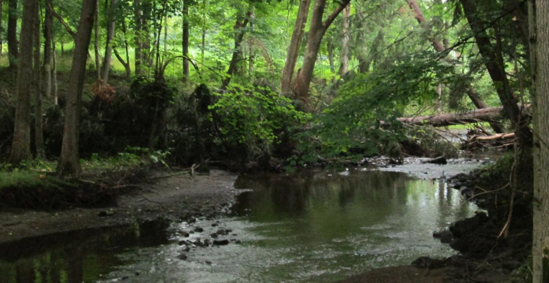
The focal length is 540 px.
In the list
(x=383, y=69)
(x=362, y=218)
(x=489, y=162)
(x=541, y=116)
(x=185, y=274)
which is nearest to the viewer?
(x=541, y=116)

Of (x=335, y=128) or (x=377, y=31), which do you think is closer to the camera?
(x=335, y=128)

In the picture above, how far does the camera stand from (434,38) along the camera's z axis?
1414cm

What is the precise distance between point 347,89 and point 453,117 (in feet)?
36.9

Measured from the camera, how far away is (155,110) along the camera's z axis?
18.8 meters

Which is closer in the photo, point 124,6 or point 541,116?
point 541,116

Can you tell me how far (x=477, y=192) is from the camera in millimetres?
15647

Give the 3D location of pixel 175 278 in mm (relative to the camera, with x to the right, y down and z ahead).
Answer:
(-1566, 2159, 8534)

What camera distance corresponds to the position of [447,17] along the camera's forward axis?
15066 millimetres

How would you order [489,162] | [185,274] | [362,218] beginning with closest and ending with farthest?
[185,274], [362,218], [489,162]

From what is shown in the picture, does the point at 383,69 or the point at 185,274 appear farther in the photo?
the point at 383,69

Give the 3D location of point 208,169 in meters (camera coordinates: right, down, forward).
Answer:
(-2.50, 1.05, 20.57)

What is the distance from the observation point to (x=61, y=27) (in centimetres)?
2572

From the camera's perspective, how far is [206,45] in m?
34.4

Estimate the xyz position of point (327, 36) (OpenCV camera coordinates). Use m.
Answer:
(3.33, -6.57, 34.01)

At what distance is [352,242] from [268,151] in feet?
40.2

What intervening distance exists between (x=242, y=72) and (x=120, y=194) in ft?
39.5

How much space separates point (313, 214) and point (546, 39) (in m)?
9.53

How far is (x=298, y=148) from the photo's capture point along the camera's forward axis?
36.0 feet

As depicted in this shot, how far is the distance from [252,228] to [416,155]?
16791mm

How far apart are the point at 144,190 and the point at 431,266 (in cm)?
972

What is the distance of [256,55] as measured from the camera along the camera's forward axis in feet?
95.4

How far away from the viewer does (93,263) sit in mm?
9436
